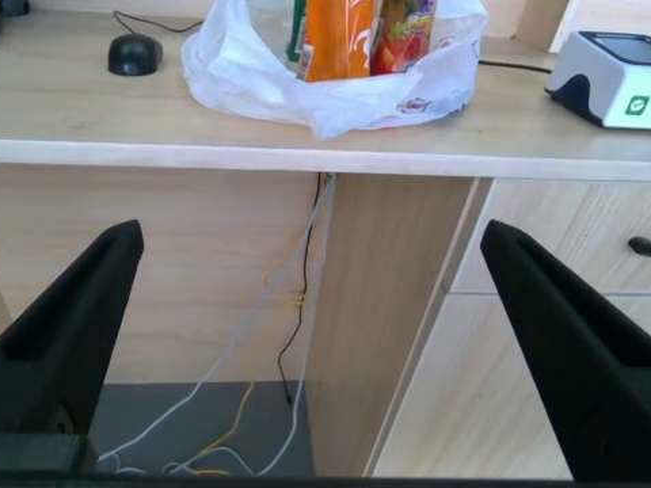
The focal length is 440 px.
<question>The bag at pixel (243,82) needs to end up where the black mouse at pixel (134,49) is; how far left/right, up/down and forward/back should it go by the camera's axes?</question>
<answer>left by 12.7 centimetres, up by 9.4 centimetres, forward by 14.6 centimetres</answer>
<question>Is the black mouse at pixel (134,49) more than 8 centimetres wide from edge to edge? Return a boolean.</question>
<answer>false</answer>
